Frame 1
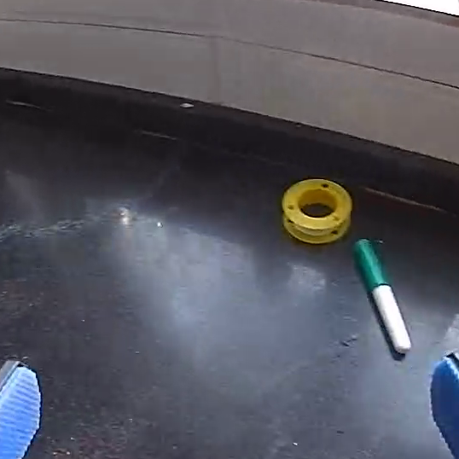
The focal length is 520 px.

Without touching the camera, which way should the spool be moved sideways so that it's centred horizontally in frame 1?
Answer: left
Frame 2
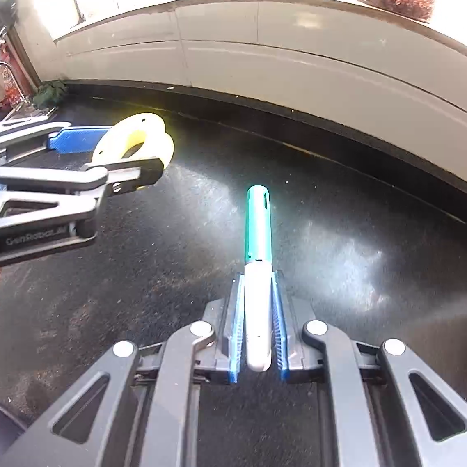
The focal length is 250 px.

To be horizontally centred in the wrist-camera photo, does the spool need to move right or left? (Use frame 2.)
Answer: right
